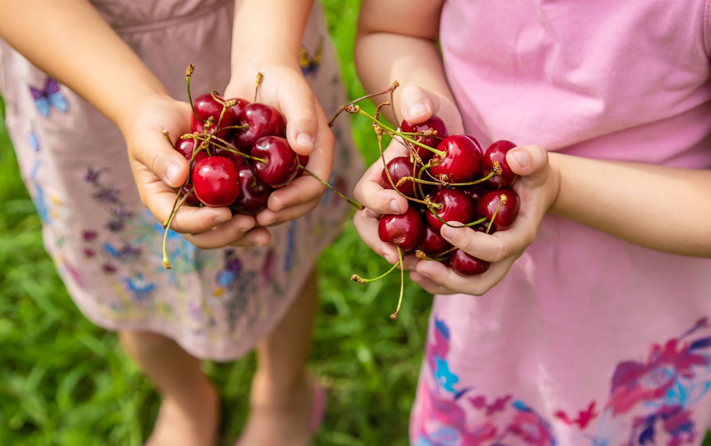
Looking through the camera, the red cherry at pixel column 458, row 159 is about 443 mm away.
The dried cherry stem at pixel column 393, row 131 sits 458 mm from the camera.
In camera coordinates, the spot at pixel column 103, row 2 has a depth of 512 mm.
